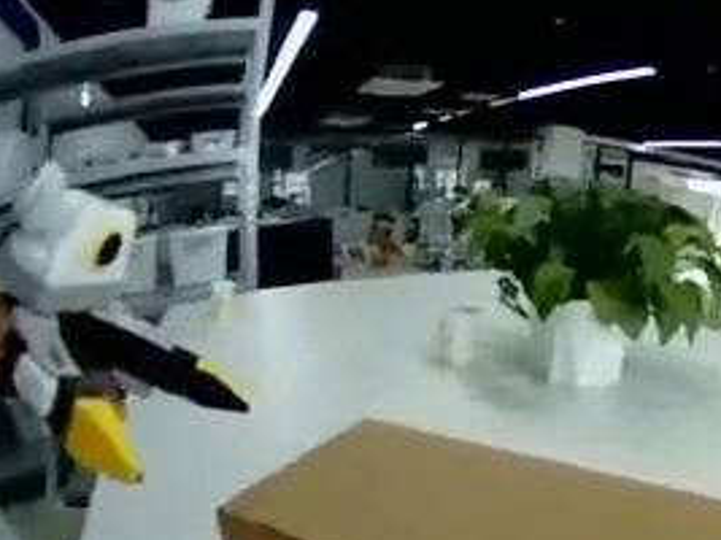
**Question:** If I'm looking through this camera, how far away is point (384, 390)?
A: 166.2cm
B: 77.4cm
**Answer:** B

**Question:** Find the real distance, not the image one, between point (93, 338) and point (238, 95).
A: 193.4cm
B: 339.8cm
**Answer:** B

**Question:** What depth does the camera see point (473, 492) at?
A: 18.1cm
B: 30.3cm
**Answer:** B

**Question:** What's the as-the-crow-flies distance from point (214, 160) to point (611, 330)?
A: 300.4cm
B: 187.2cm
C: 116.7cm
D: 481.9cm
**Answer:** B

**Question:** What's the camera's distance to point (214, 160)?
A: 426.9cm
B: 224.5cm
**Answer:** B

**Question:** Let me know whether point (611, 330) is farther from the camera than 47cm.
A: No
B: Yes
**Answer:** B

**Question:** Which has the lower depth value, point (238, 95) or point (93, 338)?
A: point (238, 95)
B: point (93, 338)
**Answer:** B

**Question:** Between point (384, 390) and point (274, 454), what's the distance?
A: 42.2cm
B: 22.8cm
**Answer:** B

